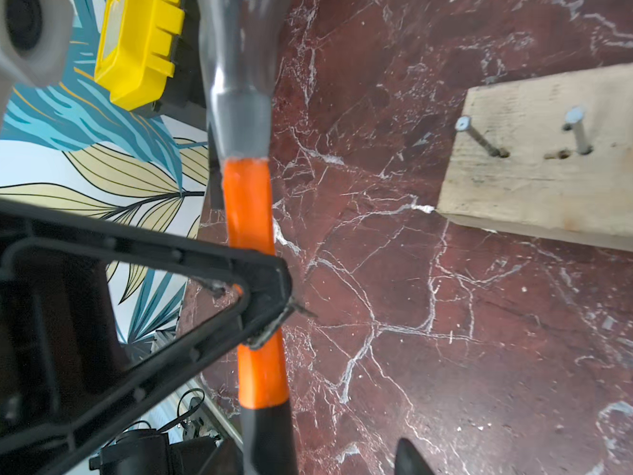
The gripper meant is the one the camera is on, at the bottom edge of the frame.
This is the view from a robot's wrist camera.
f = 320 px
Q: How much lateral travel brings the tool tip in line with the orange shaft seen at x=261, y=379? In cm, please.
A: 1.6 centimeters to the left to line up with the orange shaft seen at x=261, y=379.
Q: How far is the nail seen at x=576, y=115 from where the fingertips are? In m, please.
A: About 0.173 meters from the nail seen at x=576, y=115.
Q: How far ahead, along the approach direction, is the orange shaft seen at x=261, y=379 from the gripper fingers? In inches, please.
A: Approximately 0.5 inches.
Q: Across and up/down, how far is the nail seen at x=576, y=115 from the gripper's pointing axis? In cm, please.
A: To line the gripper up with the nail seen at x=576, y=115 in its own frame, it should move 11.8 centimeters to the right and 8.2 centimeters up.
